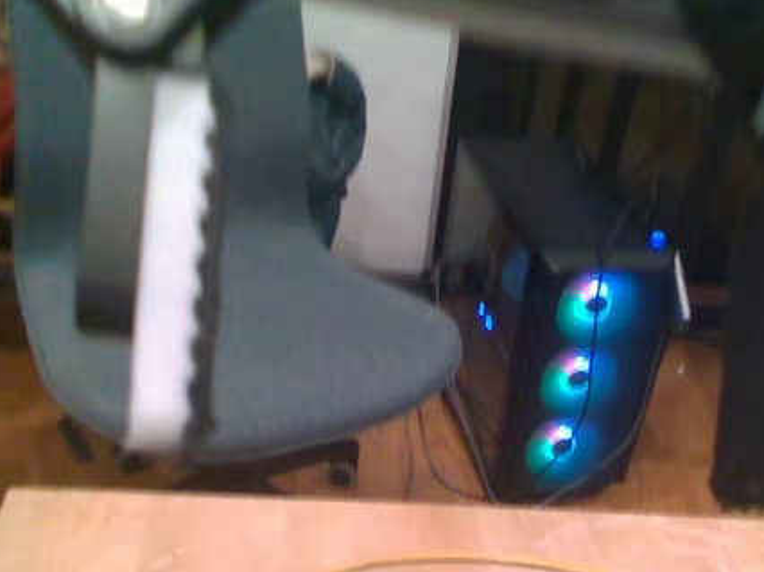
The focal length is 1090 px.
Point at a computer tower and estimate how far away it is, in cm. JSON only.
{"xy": [564, 294], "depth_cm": 167.2}
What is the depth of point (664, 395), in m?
2.442
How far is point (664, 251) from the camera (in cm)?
172.2
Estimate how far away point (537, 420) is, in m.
1.849
